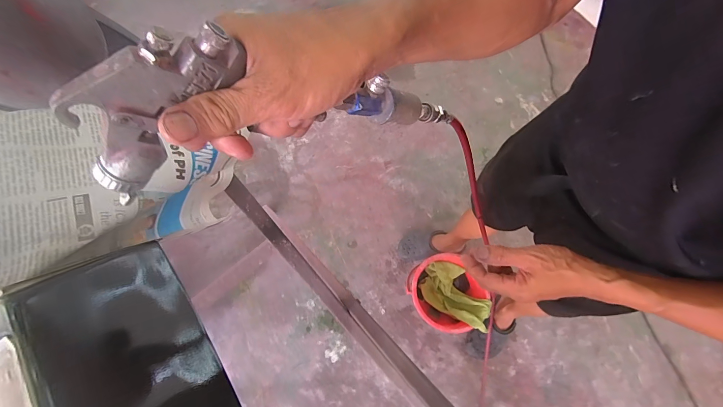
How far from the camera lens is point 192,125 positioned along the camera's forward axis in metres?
0.177

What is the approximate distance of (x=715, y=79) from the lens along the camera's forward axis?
0.196 m

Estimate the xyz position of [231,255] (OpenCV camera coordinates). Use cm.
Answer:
(-52.5, 21.1, 126.6)

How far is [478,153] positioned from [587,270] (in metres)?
1.188

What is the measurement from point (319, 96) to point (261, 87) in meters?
0.034

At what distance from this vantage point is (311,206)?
1388 millimetres

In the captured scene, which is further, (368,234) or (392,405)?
(368,234)

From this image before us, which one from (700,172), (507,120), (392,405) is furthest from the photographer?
(507,120)

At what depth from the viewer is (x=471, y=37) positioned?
265 millimetres

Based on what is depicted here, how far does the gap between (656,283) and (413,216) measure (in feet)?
3.361

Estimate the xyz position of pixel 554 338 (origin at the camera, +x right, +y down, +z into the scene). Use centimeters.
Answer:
(74.5, 52.0, 120.5)

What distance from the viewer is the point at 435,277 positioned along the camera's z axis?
3.641 feet

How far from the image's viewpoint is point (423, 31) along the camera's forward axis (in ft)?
0.759

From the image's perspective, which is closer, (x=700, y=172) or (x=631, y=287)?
(x=700, y=172)

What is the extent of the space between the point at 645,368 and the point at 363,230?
117.2 cm

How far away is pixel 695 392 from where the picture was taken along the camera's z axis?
3.752 ft

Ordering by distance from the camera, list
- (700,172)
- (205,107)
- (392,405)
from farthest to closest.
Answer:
(392,405)
(700,172)
(205,107)

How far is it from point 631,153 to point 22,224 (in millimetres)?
529

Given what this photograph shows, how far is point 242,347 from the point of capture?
1.194 metres

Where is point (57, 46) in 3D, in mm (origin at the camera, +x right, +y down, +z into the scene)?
(-154, -79, 158)

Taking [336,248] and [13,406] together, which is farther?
[336,248]

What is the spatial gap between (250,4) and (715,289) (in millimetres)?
2211

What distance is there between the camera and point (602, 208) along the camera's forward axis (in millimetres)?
362
